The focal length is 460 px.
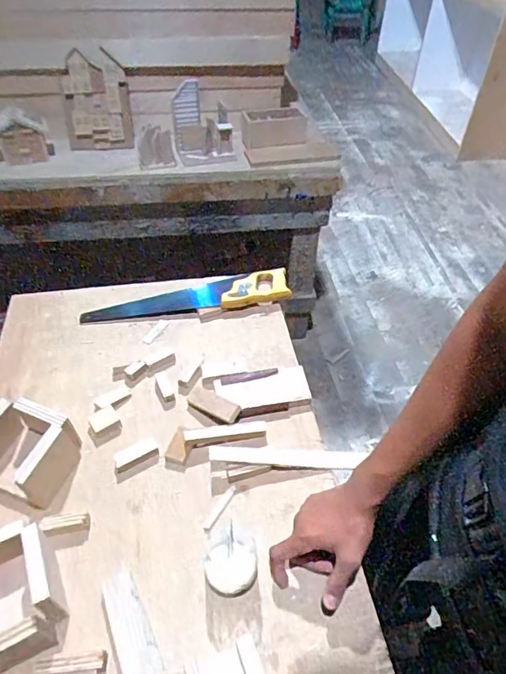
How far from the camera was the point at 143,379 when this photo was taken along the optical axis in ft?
2.541

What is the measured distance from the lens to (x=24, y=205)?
4.162ft

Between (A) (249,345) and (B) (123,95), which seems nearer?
(A) (249,345)

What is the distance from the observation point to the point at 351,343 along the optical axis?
1.854 m

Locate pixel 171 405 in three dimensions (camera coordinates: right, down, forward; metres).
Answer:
(-0.130, 0.110, 0.743)

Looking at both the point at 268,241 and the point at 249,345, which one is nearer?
the point at 249,345

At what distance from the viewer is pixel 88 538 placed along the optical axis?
0.601 meters

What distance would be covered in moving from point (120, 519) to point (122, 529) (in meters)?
0.015

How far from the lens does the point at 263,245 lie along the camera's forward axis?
1.504 m

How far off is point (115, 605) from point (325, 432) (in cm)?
107.2

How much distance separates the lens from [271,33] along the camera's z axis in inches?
51.70

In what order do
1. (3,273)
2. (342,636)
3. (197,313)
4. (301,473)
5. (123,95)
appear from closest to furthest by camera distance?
(342,636), (301,473), (197,313), (123,95), (3,273)

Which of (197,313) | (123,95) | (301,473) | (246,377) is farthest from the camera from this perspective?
(123,95)

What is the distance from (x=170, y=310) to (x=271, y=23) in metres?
0.945

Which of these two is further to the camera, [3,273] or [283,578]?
[3,273]

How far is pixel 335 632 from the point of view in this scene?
0.531m

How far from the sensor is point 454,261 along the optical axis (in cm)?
216.8

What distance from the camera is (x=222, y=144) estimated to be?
53.37 inches

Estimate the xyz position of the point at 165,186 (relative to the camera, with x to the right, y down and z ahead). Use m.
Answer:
(-0.243, -0.417, 1.286)

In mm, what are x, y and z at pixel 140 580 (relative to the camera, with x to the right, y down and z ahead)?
(-134, 291, 555)

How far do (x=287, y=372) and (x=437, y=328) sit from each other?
1.313m

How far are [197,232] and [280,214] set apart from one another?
264mm

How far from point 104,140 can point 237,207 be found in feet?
1.381
